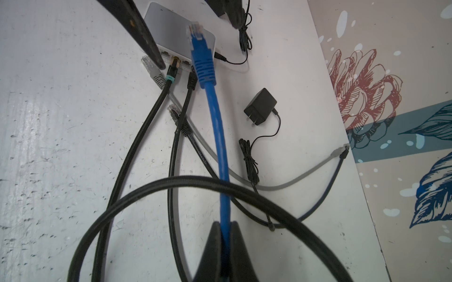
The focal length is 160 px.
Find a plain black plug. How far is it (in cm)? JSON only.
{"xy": [259, 108], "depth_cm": 25.8}
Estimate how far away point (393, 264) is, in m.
0.366
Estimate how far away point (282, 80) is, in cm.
34.4
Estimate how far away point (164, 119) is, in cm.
21.2
